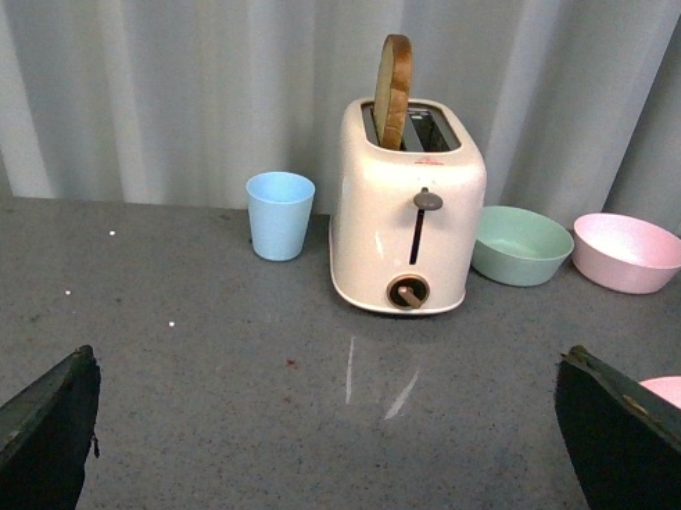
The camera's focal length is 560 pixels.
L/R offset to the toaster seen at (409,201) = right by 0.108 m
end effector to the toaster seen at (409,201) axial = 0.360 m
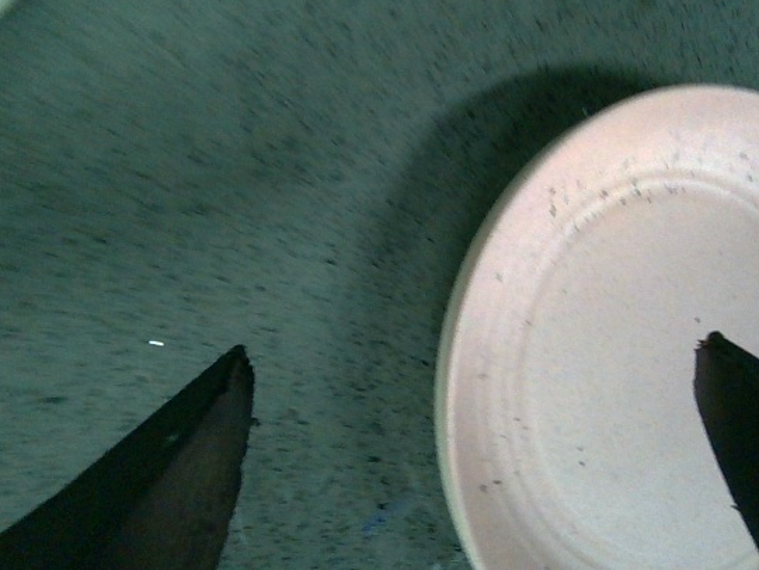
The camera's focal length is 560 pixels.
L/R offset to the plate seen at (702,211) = right by 0.109 m
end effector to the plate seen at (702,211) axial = 0.129 m
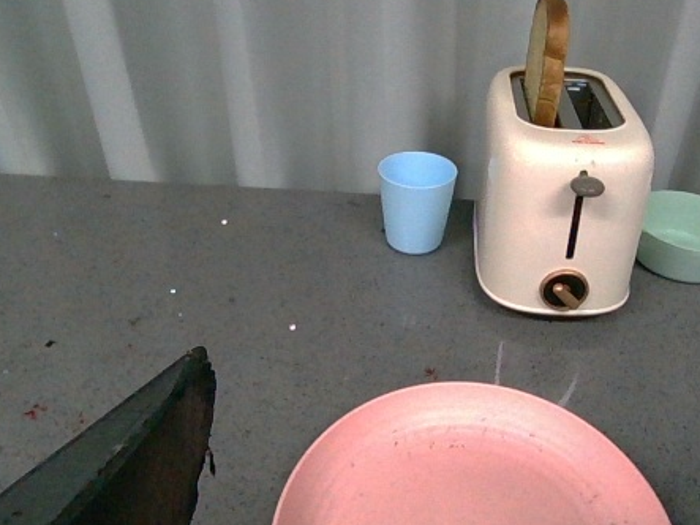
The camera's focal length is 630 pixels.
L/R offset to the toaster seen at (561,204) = right by 0.104 m
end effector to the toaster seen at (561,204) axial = 0.356 m
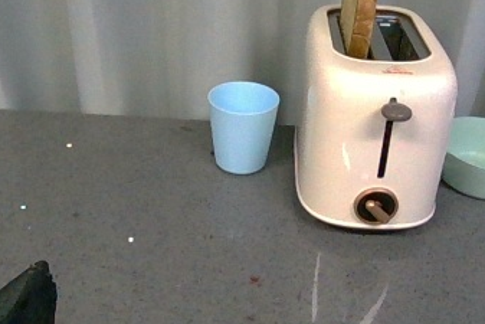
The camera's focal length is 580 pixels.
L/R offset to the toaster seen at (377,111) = right by 0.108 m
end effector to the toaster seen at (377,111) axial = 0.359 m
